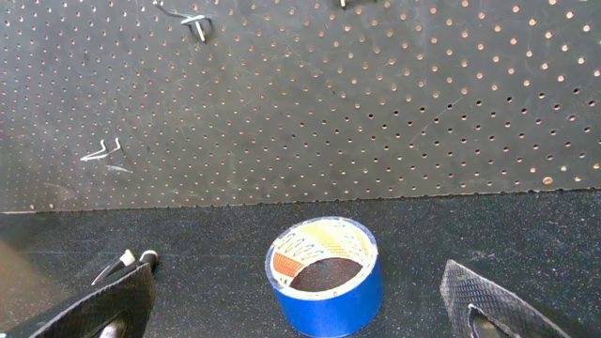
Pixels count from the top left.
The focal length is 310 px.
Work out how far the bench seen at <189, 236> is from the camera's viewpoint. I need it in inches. 15.5
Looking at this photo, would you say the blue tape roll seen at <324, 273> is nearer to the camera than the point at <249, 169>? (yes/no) Yes.
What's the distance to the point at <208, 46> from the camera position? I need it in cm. 33.9
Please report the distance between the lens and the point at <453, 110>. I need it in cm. 30.5
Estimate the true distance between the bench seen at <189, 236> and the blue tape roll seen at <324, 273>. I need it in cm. 19.4
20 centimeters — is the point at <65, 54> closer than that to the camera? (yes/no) No.
